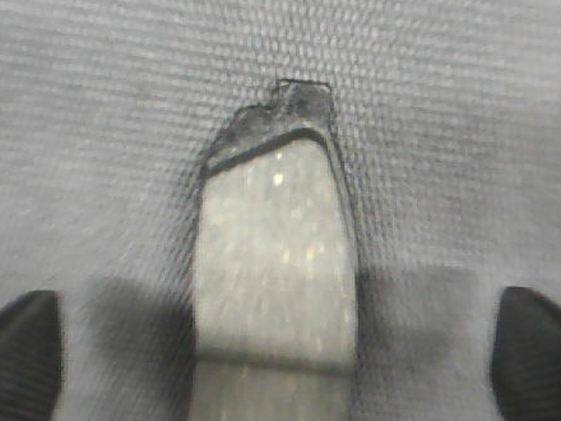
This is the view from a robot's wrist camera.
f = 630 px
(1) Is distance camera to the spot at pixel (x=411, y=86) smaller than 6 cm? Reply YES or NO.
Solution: NO
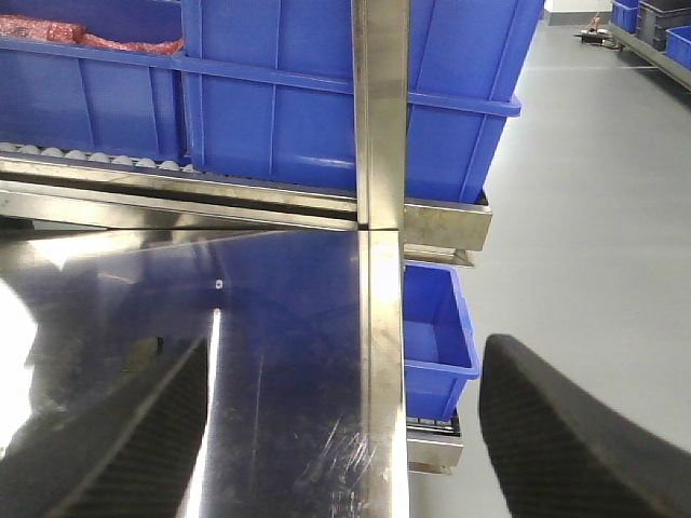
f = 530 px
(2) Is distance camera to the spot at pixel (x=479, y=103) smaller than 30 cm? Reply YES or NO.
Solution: NO
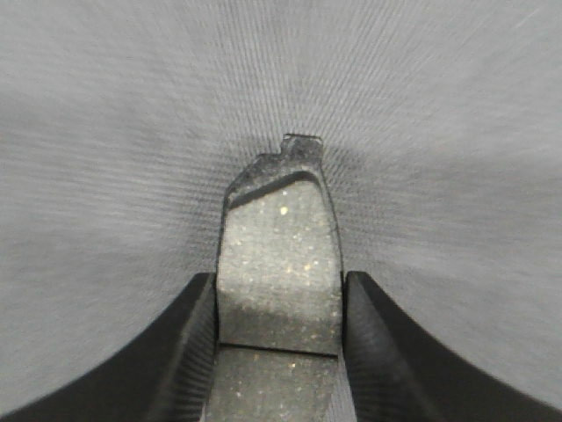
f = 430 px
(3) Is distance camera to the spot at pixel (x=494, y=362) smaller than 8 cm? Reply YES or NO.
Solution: NO
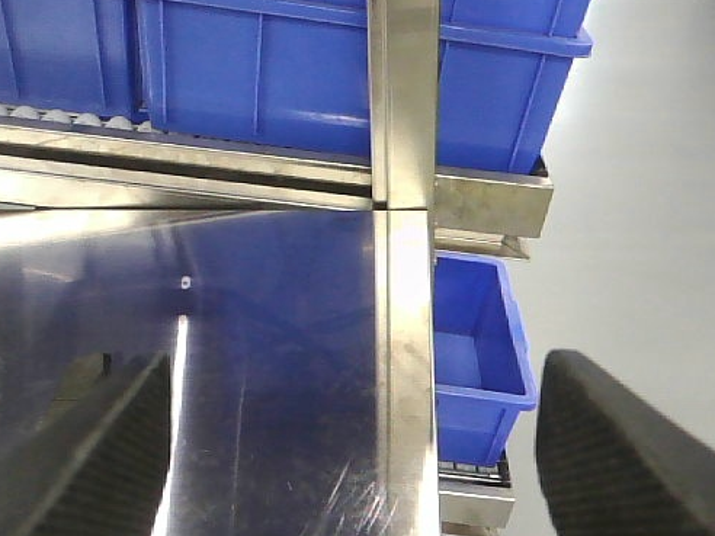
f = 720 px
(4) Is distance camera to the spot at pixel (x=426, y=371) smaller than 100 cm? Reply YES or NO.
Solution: YES
